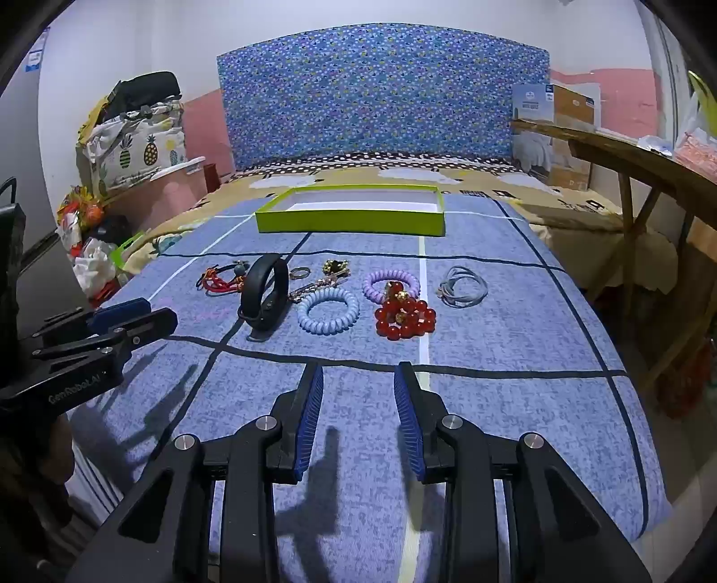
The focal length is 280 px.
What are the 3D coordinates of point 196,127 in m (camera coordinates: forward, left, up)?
(1.275, 1.016, 1.105)

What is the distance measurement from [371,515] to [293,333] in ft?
0.489

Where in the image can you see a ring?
(299,272)

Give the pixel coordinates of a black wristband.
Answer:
[264, 298]

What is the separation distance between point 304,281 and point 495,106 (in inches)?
62.79

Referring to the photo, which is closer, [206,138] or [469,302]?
[469,302]

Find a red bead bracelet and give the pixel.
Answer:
[405,319]

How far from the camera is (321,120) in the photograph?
129.1cm

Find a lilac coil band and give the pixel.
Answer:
(389, 283)

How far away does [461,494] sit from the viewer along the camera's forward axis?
0.161 ft

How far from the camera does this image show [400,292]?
0.688 ft

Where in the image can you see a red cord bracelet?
[217, 278]

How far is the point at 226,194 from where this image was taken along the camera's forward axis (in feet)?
3.222

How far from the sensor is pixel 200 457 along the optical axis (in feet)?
0.200

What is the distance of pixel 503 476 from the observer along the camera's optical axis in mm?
61

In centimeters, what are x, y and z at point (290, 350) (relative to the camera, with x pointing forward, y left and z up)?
(19.9, 4.9, -3.7)

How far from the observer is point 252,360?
19.1 cm

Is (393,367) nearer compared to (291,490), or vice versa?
(291,490)

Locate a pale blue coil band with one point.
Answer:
(328, 311)

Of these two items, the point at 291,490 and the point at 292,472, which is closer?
the point at 292,472

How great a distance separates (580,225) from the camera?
56.0 centimetres

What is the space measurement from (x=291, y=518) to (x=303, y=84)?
1.699 m
